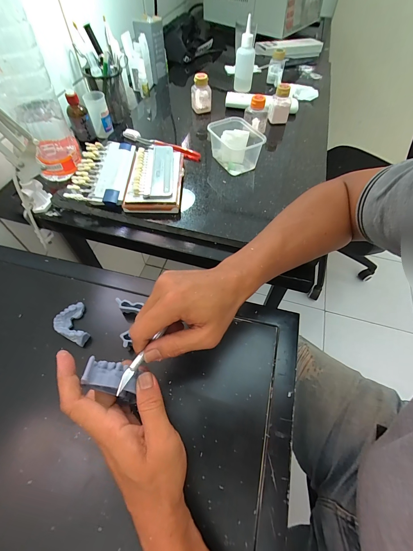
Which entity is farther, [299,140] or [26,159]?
[299,140]

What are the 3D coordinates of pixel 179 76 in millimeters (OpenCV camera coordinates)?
(-92, -671, 856)

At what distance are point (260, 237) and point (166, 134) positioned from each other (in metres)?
0.41

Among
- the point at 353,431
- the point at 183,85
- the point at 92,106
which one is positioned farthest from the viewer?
the point at 183,85

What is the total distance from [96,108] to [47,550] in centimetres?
71.8

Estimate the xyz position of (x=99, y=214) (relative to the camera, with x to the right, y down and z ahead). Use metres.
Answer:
(-0.192, -0.110, 0.454)

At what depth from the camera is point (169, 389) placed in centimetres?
35.2

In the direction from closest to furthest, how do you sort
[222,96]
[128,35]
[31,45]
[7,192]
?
[31,45]
[7,192]
[128,35]
[222,96]

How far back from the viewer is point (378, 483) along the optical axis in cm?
29.5

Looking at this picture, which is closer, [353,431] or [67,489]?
[67,489]

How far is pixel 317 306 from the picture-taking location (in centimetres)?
122.1

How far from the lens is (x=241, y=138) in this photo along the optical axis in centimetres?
49.7

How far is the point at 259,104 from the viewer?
1.758 ft

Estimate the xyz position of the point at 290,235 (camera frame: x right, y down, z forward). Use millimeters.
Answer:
(109, -51, 328)

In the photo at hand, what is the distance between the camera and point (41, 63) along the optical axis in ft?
1.29

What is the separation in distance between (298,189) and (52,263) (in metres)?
0.48

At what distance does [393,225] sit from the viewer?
28.5 cm

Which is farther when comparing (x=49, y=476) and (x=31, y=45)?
(x=31, y=45)

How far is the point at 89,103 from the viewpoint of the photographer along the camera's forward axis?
54.8 centimetres

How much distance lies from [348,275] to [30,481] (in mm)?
1407

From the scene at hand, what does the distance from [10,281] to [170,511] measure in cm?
42.8

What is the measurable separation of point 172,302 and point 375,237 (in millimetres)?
266

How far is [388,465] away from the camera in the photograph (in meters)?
0.28
